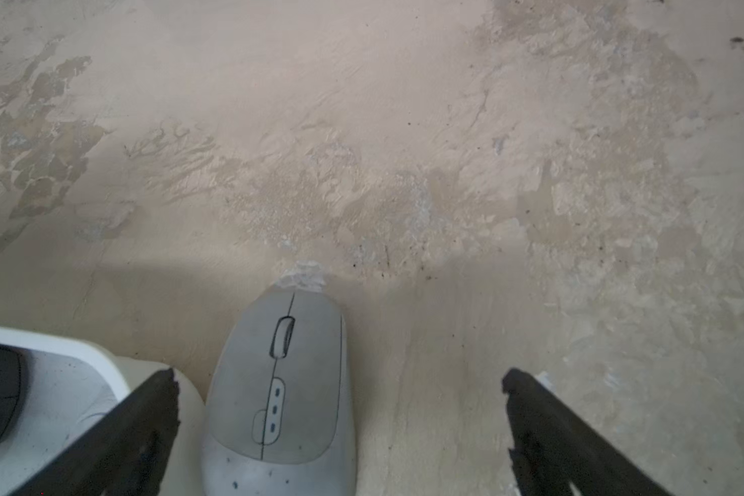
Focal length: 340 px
How much left-right adjustment before the fingers are lined up with the grey mouse at [277, 441] (inches)? Leave out the unit. Count left as positive.
=> 1
Would the jaws have to travel up or down in the wrist-cam image to be aimed directly at the grey mouse at [277, 441]?
=> down
Camera distance of the grey mouse at [277, 441] (inches)? Leave out the unit.
=> 5
